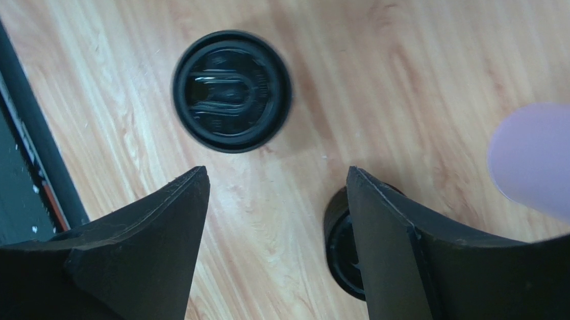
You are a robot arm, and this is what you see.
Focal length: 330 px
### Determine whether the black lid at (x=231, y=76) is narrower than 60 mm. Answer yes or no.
no

